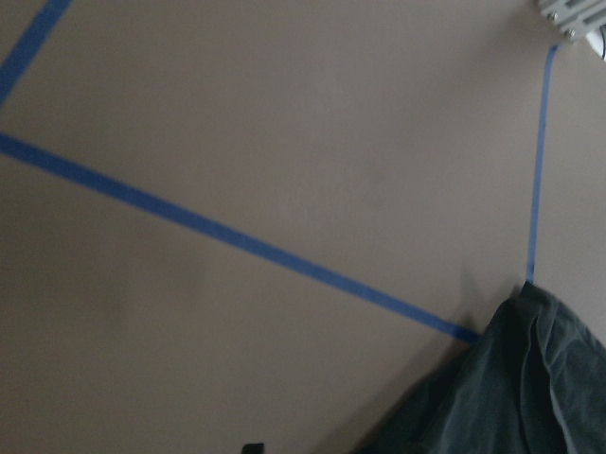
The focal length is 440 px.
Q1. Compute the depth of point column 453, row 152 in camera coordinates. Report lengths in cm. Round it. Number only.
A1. 33

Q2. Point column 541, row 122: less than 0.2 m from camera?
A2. No.

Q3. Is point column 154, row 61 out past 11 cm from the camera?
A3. Yes.

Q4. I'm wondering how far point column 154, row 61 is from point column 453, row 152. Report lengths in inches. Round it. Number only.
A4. 9

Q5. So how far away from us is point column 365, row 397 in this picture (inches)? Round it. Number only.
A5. 10

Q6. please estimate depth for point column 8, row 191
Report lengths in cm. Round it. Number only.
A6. 19

